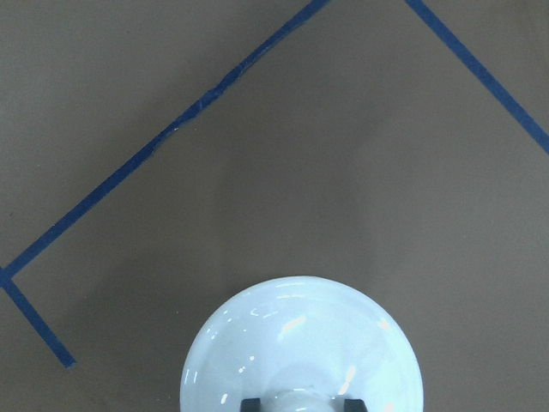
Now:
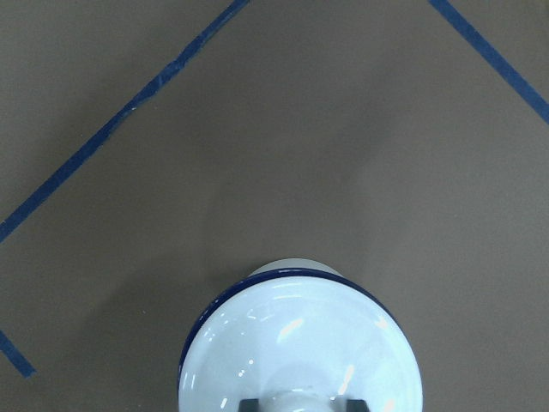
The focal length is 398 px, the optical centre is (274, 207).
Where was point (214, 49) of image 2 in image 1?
[250, 78]
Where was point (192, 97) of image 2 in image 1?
[228, 120]
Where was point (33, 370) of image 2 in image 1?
[74, 361]
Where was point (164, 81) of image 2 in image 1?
[204, 106]
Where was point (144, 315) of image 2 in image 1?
[177, 315]
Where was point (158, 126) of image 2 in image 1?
[197, 145]
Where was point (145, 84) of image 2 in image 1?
[187, 107]
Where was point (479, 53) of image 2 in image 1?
[488, 90]
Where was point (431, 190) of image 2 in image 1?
[441, 212]
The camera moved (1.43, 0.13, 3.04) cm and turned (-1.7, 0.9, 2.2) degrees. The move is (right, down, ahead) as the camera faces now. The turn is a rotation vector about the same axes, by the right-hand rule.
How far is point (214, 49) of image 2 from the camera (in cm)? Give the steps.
In image 1: (250, 78)
Lens distortion: small
Corrected for the turn = (250, 78) rotated by (1.7, -0.9, -2.2) degrees = (238, 66)
Parallax in x = 238 - 214 = 24 px
Pixels from centre = 238 - 274 = -36 px
Depth = (focal length * move right - pixels from centre * move ahead) / parallax = (398 * 1.43 - (-36) * 3.04) / 24 = (569.14 - (-109.44)) / 24 = 678.58 / 24 = 28.3 cm
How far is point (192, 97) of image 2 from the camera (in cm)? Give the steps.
In image 1: (228, 120)
Lens distortion: small
Corrected for the turn = (228, 120) rotated by (1.7, -0.9, -2.2) degrees = (218, 109)
Parallax in x = 218 - 192 = 26 px
Pixels from centre = 218 - 274 = -56 px
Depth = (focal length * move right - pixels from centre * move ahead) / parallax = (398 * 1.43 - (-56) * 3.04) / 26 = (569.14 - (-170.24)) / 26 = 739.38 / 26 = 28.4 cm
